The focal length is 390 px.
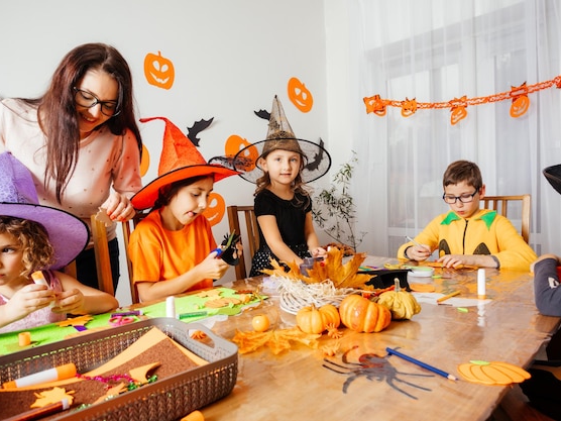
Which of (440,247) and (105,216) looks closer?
(105,216)

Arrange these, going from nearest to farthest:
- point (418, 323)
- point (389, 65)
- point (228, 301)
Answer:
point (418, 323)
point (228, 301)
point (389, 65)

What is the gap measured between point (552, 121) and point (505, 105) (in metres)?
0.29

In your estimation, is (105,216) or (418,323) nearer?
(418,323)

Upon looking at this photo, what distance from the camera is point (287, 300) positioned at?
1033 millimetres

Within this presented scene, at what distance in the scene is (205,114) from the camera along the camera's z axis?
2763 mm

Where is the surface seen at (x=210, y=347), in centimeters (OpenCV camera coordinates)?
(-12, 23, 65)

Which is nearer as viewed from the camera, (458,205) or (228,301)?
(228,301)

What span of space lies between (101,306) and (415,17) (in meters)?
2.88

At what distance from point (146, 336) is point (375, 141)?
2.75 metres

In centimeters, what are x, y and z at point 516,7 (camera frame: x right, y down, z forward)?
(147, -126, 243)

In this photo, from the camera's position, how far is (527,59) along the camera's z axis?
2.36 m

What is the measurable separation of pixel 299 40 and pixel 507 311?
3.06 metres

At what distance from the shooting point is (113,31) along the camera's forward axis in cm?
233

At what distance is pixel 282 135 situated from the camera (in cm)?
205

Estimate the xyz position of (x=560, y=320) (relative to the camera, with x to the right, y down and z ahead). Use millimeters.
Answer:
(677, 266, 944)

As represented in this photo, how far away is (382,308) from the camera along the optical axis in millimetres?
875

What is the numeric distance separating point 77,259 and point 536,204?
251 cm

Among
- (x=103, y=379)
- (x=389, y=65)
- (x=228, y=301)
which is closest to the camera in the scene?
(x=103, y=379)

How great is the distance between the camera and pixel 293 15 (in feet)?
11.2

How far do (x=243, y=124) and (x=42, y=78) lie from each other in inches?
52.0

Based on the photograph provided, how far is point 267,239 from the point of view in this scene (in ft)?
6.49

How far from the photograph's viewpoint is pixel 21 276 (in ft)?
3.57
